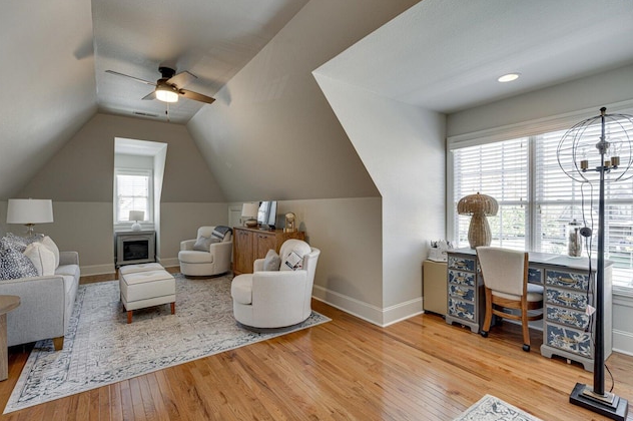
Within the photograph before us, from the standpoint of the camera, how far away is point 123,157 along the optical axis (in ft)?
23.6

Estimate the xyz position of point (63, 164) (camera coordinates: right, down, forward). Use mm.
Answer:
(-4493, -810, 5411)

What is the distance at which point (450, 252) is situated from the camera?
3.60m

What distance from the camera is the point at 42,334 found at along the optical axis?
9.05 feet

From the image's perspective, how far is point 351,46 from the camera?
2479 mm

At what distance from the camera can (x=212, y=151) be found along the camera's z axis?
600cm

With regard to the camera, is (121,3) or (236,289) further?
(236,289)

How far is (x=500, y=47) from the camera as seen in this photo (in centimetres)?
246

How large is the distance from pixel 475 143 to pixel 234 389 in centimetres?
379

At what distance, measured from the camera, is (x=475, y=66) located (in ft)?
9.20

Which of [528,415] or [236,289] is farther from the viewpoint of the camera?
[236,289]

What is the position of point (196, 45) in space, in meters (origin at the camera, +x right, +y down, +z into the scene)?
(-1.17, -1.61, 2.97)

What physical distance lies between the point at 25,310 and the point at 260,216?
3381 mm

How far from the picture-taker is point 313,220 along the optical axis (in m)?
4.61

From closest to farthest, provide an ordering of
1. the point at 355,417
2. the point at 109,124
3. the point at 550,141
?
the point at 355,417
the point at 550,141
the point at 109,124

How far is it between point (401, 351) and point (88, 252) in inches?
245

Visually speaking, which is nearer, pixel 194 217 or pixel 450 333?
pixel 450 333

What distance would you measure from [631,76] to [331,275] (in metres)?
3.74

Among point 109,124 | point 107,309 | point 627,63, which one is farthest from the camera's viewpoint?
point 109,124

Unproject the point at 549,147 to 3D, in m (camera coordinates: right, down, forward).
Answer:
(2.53, -0.68, 3.33)

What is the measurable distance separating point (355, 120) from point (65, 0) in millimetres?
2504

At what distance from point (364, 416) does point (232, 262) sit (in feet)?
14.9

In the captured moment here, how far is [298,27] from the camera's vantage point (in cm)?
260
